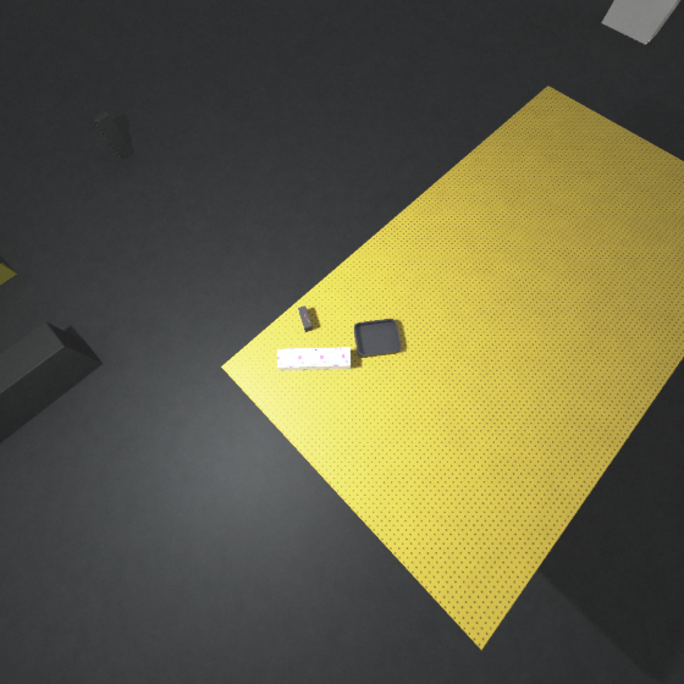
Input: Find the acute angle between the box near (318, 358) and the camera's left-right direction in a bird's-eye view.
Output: 1°.
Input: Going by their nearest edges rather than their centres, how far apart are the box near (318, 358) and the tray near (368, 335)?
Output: 17 mm.
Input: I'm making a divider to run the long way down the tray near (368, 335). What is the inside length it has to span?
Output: 99 mm.
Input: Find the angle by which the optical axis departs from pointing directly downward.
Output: 21°.
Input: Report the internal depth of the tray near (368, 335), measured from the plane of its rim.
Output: 14 mm.
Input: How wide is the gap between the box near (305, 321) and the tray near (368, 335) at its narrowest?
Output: 101 mm.
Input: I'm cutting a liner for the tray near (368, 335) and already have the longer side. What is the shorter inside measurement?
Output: 79 mm.
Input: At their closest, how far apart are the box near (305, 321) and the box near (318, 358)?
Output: 53 mm.
